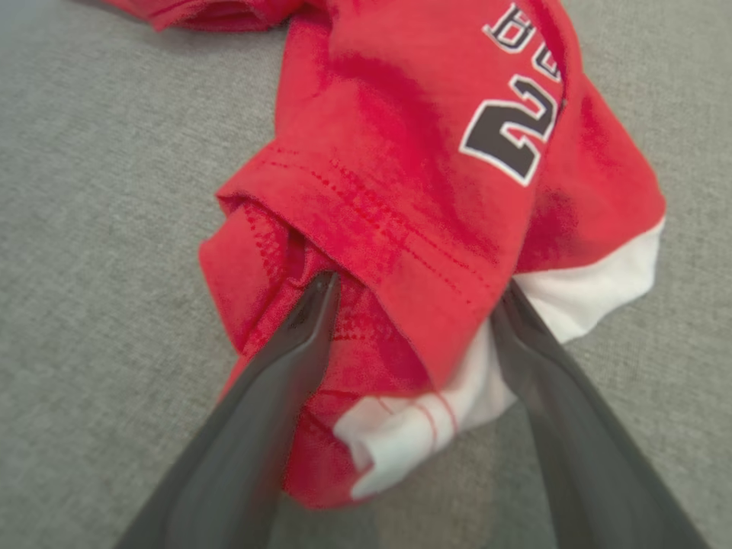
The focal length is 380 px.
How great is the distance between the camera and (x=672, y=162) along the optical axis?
93mm

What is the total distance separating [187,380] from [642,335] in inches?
3.82

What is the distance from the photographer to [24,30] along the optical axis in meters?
0.134

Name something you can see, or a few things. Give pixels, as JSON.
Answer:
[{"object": "garment", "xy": [409, 168]}]

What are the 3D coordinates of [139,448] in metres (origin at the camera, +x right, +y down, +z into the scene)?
(-0.044, 0.034, 0.076)

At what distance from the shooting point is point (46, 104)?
0.378 ft

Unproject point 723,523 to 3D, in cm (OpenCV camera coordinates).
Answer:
(6.8, 4.8, 6.3)

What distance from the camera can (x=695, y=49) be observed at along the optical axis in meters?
0.112

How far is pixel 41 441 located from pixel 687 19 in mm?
228

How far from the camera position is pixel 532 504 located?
0.221 feet

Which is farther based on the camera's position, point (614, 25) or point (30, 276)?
point (614, 25)

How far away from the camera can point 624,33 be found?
11.5 centimetres

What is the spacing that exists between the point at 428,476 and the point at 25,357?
0.291 feet

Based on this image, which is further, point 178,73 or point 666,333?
point 178,73

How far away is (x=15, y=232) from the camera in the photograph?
0.318 feet

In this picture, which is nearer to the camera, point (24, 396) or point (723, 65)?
point (24, 396)

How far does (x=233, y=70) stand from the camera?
0.115 m
